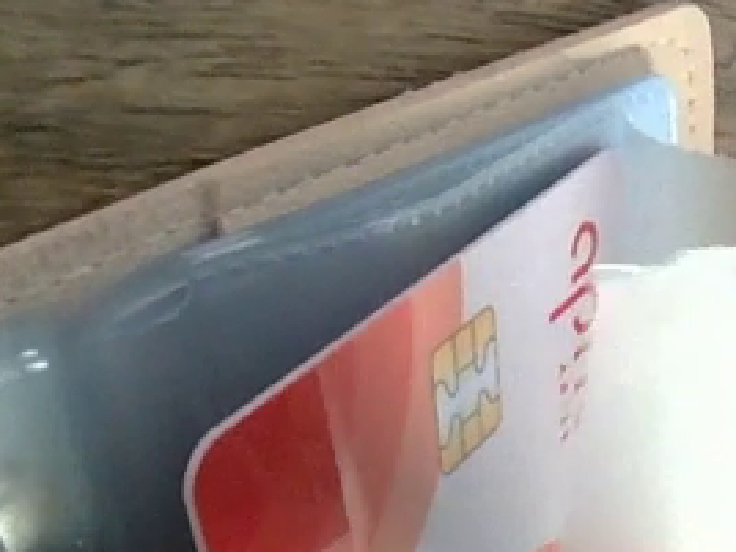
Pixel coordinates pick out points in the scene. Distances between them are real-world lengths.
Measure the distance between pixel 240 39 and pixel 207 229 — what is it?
13 millimetres

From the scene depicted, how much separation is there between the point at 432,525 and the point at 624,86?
1.89 inches

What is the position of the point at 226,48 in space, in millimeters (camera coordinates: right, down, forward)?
(-9, -15, 77)

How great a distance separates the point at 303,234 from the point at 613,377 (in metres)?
0.030

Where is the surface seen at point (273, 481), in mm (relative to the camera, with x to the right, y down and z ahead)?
(-6, 12, 64)

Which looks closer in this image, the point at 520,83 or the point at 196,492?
the point at 196,492

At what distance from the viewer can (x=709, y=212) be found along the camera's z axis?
89mm

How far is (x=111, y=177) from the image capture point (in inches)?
2.89

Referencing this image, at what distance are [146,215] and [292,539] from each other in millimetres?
24

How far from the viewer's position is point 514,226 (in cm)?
7.8

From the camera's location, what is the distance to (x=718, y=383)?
89 mm

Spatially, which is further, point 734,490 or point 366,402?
point 734,490

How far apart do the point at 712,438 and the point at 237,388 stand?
42 mm

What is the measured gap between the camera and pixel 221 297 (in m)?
0.075

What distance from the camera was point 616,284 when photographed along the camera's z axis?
8.7 cm

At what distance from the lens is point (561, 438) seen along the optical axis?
9.0cm

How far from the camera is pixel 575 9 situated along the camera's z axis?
0.100 meters

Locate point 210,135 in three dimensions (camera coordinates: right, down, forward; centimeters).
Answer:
(-1.1, -1.0, 7.8)

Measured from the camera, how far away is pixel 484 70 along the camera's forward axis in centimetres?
9.3

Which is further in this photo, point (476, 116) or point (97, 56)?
point (476, 116)

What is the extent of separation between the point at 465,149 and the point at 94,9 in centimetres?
3.2
